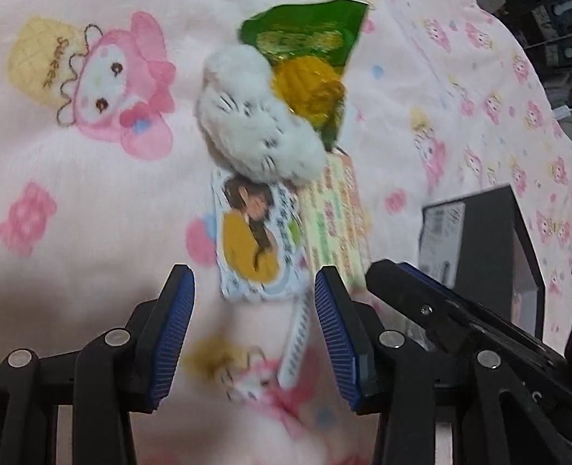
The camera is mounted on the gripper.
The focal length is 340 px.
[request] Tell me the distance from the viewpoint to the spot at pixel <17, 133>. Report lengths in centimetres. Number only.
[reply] 11.5
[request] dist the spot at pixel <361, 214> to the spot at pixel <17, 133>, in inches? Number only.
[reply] 9.5
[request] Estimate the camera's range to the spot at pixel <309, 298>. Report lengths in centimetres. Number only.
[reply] 21.9
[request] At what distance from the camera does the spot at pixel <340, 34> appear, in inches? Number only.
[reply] 9.7
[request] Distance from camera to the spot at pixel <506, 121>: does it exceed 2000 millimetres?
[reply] No
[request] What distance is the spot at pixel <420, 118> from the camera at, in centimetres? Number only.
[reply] 36.8
